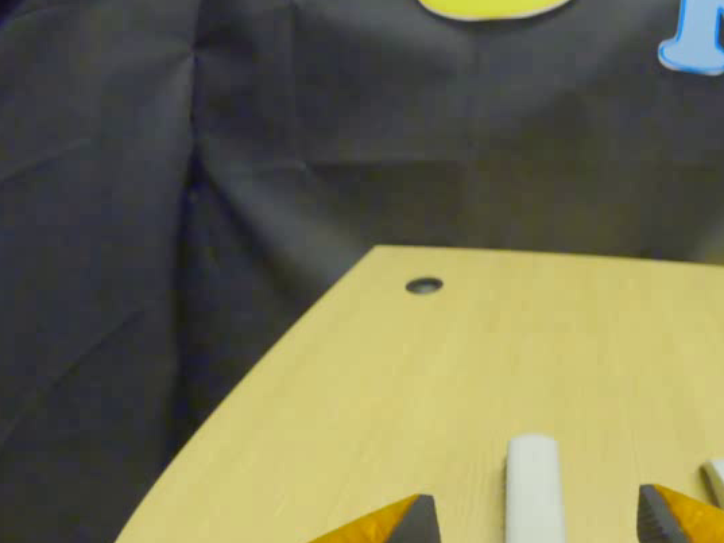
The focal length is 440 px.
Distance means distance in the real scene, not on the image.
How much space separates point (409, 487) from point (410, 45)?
693mm

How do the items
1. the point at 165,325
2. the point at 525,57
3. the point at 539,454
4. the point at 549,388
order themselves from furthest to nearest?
the point at 165,325, the point at 525,57, the point at 549,388, the point at 539,454

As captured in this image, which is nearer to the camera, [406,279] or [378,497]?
[378,497]

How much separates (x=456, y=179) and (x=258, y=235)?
1.451 ft

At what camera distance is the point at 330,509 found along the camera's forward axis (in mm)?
297

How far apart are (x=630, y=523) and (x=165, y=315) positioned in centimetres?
82.1

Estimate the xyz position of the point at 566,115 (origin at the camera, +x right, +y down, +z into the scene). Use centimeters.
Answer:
(30.0, -29.3, 58.3)

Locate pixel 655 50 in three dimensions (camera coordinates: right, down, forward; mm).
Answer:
(397, -410, 460)

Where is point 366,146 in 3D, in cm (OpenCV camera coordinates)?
(-0.6, -24.9, 73.8)

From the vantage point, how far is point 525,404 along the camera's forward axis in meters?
0.36

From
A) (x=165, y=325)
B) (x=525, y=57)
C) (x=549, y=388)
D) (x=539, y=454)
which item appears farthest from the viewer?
(x=165, y=325)

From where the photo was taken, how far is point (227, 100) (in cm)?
78.5

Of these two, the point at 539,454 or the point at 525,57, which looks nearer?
the point at 539,454

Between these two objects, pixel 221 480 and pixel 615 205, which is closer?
pixel 221 480

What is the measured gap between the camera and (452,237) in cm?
76.3

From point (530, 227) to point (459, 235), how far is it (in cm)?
13.1

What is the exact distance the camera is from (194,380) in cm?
87.7

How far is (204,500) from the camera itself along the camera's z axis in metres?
0.32

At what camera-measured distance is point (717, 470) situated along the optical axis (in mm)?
198

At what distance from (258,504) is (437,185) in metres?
0.61

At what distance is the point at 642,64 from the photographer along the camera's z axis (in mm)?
483

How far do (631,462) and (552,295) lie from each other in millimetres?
325

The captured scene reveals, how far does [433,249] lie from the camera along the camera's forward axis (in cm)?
77.4
